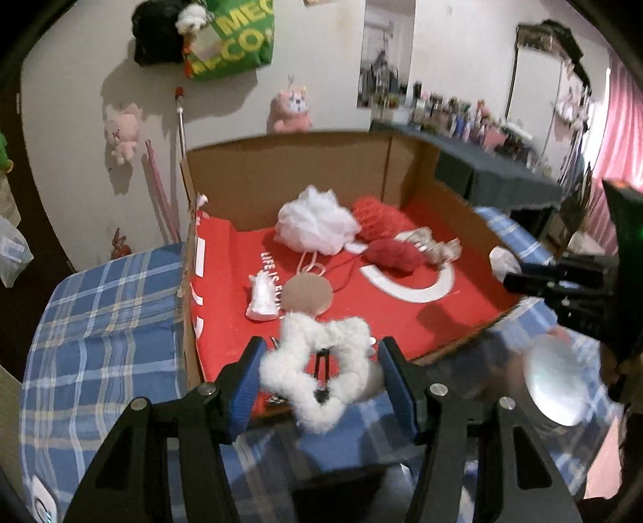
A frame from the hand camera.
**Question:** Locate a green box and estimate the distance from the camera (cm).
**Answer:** I can't find the green box in this picture.

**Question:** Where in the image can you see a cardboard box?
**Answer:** (289, 176)

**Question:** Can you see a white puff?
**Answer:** Yep

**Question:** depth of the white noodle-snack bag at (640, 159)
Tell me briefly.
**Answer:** This image doesn't seem to have a white noodle-snack bag in it.

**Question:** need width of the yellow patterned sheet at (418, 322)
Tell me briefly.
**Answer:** I don't see the yellow patterned sheet anywhere in the frame.

